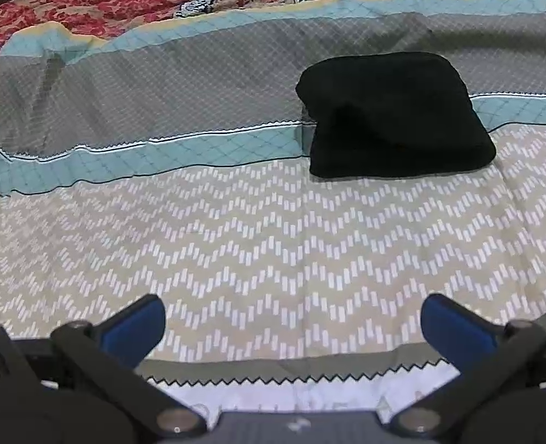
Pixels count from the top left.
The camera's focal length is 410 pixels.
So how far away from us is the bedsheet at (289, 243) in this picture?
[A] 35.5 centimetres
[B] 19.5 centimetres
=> A
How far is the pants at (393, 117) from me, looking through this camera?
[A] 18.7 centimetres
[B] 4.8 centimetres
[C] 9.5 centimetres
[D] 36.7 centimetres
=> D
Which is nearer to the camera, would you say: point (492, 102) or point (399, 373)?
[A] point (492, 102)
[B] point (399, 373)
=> B
